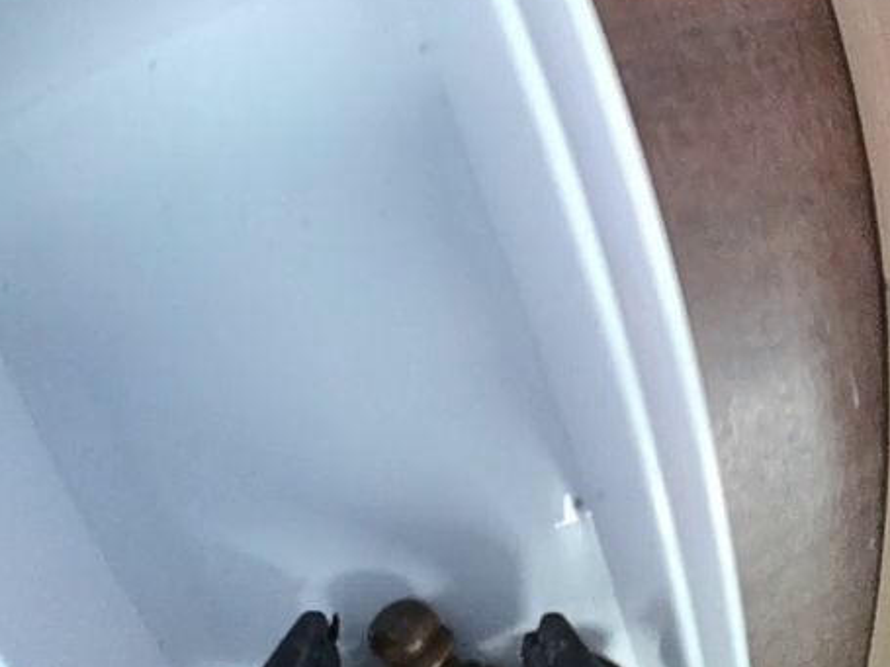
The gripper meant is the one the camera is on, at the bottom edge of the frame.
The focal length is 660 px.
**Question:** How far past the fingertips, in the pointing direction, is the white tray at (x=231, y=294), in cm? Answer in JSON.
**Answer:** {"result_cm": 1.8}

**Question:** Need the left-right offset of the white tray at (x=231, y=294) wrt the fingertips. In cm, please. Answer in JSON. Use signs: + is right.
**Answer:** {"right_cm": -2.8}

